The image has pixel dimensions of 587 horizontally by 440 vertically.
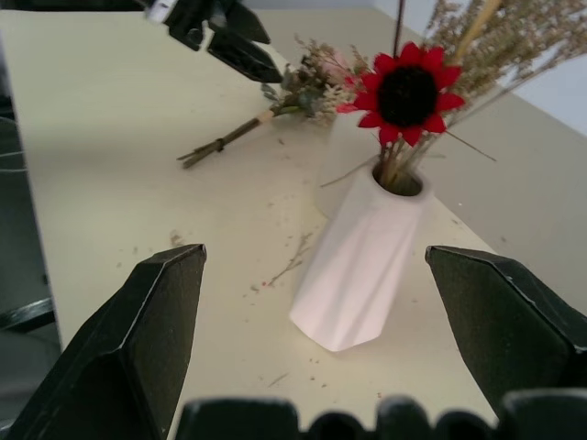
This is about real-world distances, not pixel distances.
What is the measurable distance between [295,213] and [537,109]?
544 mm

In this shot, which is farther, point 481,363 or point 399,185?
point 399,185

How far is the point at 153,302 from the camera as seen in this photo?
0.222 ft

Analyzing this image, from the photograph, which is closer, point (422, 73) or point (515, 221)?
point (422, 73)

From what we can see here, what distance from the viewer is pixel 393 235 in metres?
0.210

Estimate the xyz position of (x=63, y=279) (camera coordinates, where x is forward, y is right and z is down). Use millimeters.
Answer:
(290, -182, 48)

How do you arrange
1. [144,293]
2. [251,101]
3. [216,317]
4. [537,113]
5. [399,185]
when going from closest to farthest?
[144,293], [399,185], [216,317], [251,101], [537,113]

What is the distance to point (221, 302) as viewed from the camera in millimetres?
296

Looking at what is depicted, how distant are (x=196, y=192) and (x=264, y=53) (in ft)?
0.502

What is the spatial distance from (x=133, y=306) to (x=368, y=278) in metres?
0.185

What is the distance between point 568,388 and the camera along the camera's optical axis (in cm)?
6.0

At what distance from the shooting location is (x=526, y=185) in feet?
1.568

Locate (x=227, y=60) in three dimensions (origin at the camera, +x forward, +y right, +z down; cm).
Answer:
(33.5, -5.8, -14.8)

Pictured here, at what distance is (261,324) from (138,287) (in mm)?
229

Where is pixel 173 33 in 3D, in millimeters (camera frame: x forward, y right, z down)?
(292, -94, -151)

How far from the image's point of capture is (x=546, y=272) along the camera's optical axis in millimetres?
375

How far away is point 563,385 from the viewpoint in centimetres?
6.0

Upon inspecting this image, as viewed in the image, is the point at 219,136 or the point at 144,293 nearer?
the point at 144,293

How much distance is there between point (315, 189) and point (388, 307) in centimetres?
16.5

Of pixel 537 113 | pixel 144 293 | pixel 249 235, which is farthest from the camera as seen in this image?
pixel 537 113

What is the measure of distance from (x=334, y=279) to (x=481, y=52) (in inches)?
5.93

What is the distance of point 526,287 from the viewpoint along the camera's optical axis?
0.228 feet

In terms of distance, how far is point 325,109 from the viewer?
47.9cm
